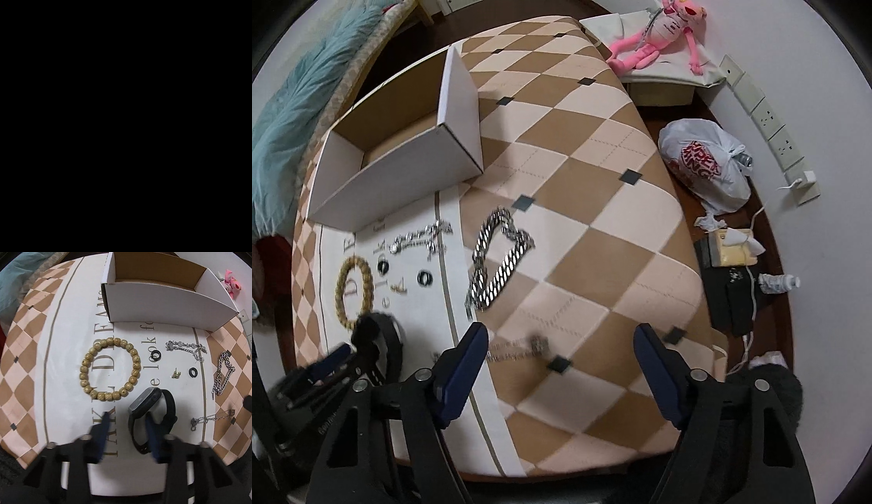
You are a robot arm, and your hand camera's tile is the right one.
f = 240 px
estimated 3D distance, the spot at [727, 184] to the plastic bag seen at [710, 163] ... 8.2 cm
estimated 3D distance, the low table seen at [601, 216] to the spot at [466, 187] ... 11.3 cm
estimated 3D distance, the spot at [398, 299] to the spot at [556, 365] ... 14.9 cm
